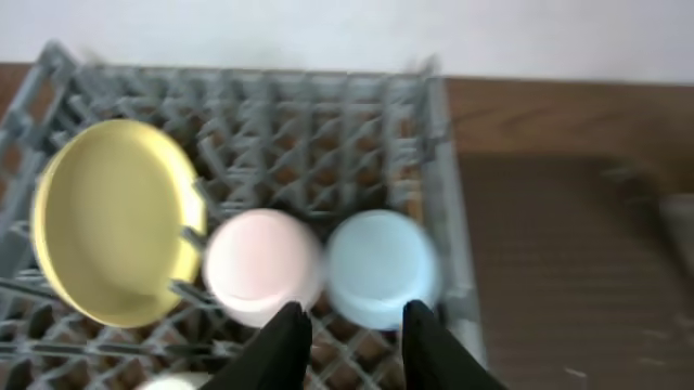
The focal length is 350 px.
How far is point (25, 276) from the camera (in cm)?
37.7
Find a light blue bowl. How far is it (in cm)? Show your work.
Position in the image: (378, 265)
Opposite edges: (383, 210), (383, 329)
Size in the image = 329 - 210 = 119 px
True size ≈ 11.1 cm
Depth = focal length · true size / size in the image = 350 · 11.1 / 119 = 32.6 cm
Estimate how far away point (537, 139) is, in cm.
52.3
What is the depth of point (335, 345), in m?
0.369
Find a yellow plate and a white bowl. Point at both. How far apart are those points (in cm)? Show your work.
Yellow plate: at (108, 221), depth ≈ 31.2 cm
White bowl: at (260, 265), depth ≈ 32.2 cm
Difference across the image ≈ 14.0 cm
Depth difference = 32.2 - 31.2 = 1.0 cm
Distance = √(difference across the image² + depth difference²) = √(14.0² + 1.0²) = 14.0 cm
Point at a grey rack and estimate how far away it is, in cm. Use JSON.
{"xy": [324, 119], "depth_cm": 50.7}
